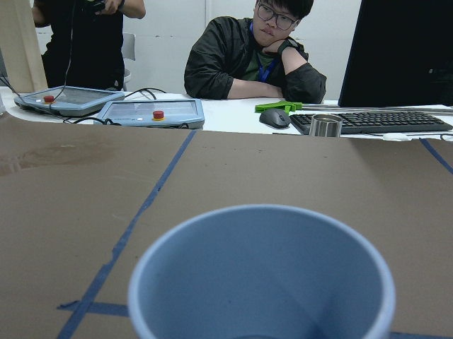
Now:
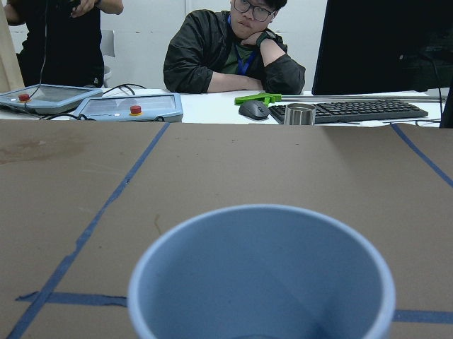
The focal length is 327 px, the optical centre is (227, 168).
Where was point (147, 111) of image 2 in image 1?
[169, 116]
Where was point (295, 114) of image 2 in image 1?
[321, 125]
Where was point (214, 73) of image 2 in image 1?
[234, 80]
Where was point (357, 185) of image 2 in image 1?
[390, 202]
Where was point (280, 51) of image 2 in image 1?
[302, 60]
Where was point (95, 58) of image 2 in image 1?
[116, 61]
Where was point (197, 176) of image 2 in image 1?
[227, 187]
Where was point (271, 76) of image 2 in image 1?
[292, 84]
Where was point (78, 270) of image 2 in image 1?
[116, 279]
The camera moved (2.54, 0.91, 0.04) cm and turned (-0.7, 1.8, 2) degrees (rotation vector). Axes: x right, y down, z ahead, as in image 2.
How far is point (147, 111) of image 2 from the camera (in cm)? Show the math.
Same point in image 1: (169, 116)
Lens distortion: small
With the camera's turn undone = (169, 116) rotated by (0.7, -1.8, -2) degrees = (156, 114)
Disparity in x = 156 - 147 = 9 px, too small to triangulate
Depth: about 90.3 cm
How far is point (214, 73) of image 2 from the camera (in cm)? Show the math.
Same point in image 1: (234, 80)
Lens distortion: small
With the camera's turn undone = (234, 80) rotated by (0.7, -1.8, -2) degrees = (221, 76)
Disparity in x = 221 - 214 = 7 px, too small to triangulate
Depth: about 120.0 cm
